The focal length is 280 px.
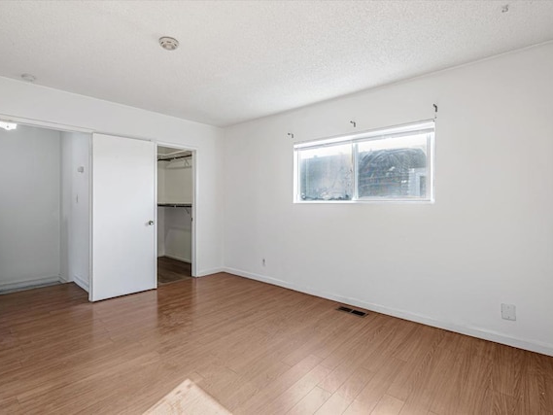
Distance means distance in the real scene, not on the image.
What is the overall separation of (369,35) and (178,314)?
3.34m

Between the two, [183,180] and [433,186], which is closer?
[433,186]

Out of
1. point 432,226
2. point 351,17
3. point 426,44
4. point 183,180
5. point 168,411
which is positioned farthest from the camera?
point 183,180

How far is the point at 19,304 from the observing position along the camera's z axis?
3465mm

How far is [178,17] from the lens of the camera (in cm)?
201

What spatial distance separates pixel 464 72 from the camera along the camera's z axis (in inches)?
110

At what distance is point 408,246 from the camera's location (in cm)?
313

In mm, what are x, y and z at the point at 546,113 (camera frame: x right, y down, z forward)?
(2227, -779, 2427)

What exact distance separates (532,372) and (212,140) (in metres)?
4.85

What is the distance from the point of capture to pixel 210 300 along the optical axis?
3697 millimetres

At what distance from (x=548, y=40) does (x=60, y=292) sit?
616cm

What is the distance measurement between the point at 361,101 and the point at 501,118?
4.61 feet

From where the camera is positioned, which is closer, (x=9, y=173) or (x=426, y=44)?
(x=426, y=44)

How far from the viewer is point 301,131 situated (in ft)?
13.4

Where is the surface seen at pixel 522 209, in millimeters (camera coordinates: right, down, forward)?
(2111, 17, 2521)

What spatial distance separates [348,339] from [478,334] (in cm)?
121

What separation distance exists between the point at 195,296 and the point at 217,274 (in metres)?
1.19

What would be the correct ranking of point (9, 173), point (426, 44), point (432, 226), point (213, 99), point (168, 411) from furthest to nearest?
point (9, 173) → point (213, 99) → point (432, 226) → point (426, 44) → point (168, 411)

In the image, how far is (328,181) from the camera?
393cm

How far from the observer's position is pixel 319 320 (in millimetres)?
3125

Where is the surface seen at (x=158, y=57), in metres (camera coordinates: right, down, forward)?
(-1.08, -1.37, 2.57)

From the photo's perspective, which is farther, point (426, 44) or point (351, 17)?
point (426, 44)

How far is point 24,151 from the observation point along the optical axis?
14.8ft
